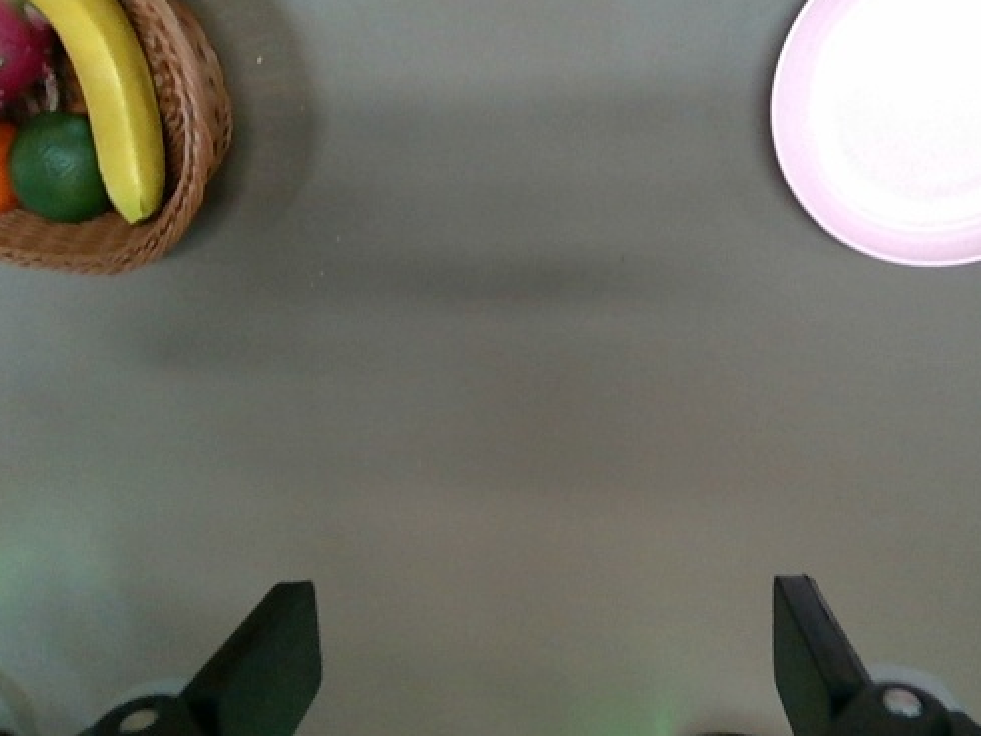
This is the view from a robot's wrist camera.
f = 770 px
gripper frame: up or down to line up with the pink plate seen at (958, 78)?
You'd move up.

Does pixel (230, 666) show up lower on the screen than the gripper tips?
Yes.

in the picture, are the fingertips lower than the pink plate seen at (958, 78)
Yes.

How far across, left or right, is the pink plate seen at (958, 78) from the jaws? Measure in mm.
I'd say 224 millimeters right.

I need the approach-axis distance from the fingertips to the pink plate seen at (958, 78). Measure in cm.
About 30.2 centimeters.

